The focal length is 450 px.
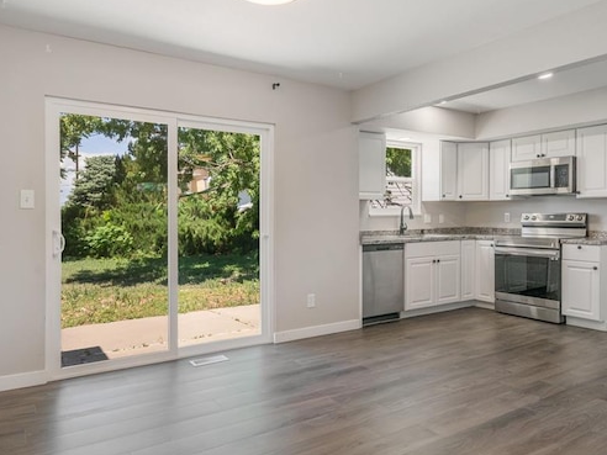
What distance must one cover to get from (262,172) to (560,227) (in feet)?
12.0

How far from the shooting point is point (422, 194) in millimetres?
6049

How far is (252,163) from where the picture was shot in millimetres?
4234

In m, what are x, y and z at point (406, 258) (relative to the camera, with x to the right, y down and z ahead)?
(1.19, 0.35, 5.16)

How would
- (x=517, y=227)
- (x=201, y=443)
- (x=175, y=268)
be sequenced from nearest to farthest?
(x=201, y=443) → (x=175, y=268) → (x=517, y=227)

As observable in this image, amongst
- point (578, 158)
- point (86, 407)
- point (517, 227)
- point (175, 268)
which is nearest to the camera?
point (86, 407)

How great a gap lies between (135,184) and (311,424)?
90.8 inches

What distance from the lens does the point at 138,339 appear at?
3.72 metres

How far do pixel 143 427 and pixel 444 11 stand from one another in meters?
3.10

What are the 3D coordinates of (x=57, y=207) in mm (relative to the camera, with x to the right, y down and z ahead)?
(-1807, -146, 3339)

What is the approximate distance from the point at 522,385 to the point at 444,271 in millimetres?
2431

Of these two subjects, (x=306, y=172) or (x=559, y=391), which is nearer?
(x=559, y=391)

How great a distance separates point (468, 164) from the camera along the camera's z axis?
19.6 ft

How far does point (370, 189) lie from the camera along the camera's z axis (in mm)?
5149

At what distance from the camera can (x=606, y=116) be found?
14.6 ft

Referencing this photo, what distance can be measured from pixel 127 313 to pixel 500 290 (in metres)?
4.20

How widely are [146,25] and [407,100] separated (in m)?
2.24

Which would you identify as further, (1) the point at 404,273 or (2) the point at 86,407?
(1) the point at 404,273

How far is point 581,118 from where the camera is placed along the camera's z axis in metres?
4.68

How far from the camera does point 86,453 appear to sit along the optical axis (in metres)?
2.30

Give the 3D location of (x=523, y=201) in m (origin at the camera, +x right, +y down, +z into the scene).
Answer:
(2.87, -0.34, 5.82)

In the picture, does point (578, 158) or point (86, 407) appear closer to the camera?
point (86, 407)

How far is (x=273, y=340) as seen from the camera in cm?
427
